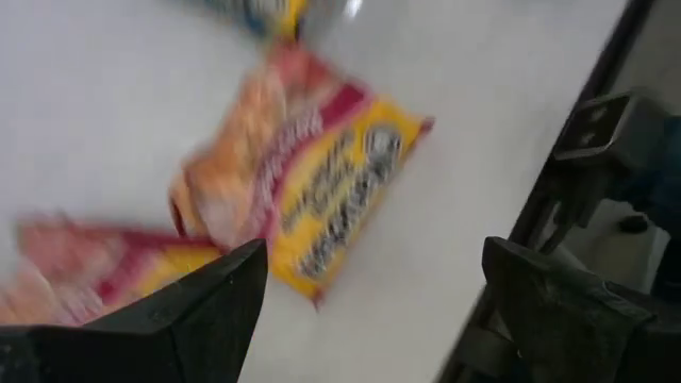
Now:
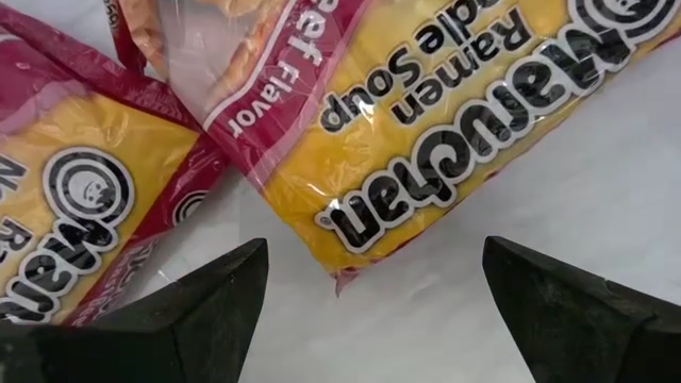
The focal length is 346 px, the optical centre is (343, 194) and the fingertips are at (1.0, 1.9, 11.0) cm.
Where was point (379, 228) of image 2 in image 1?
[322, 268]
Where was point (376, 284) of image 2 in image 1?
[338, 299]
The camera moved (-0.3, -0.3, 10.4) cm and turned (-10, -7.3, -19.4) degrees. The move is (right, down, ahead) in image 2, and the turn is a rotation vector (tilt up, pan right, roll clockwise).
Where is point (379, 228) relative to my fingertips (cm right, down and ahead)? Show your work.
Same point in image 1: (322, 268)
Lens distortion: small, but the point shifts too little to triangulate reliably
Depth ≈ 8.7 cm
Right of the camera = (x − centre x) × depth / focal length = (379 − 343) × 8.7 / 346 = 0.9 cm
Down from the camera = (y − centre y) × depth / focal length = (228 − 194) × 8.7 / 346 = 0.9 cm
From the fingertips = (right, down, depth) − fingertips = (0.9, 0.9, 8.7) − (1.0, 1.9, 11.0) = (-0.1, -1.0, -2.3) cm
If I closed now, would that point be between the fingertips? maybe
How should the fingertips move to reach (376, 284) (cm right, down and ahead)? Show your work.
Same point in image 1: (338, 299)
Lens distortion: small
Corrected for the turn = (338, 299) rotated by (10, 7.3, 19.4) degrees = (357, 237)
Shift in y = 237 − 284 = -47 px
Pixels from centre = 237 − 194 = 43 px
Depth = (focal length × move down − pixels from centre × move ahead) / shift = (346 × (-0.3) − 43 × 10.4) / (-47) = (-103.8 − 447.2) / (-47) = -551 / (-47) = 11.7 cm
Right of the camera = (x − centre x) × depth / focal length = (376 − 343) × 11.7 / 346 = 1.1 cm
Down from the camera = (y − centre y) × depth / focal length = (284 − 194) × 11.7 / 346 = 3.0 cm
From the fingertips = (right, down, depth) − fingertips = (1.1, 3.0, 11.7) − (1.0, 1.9, 11.0) = (0.1, 1.1, 0.7) cm
If I closed now, would that point be between the fingertips? maybe
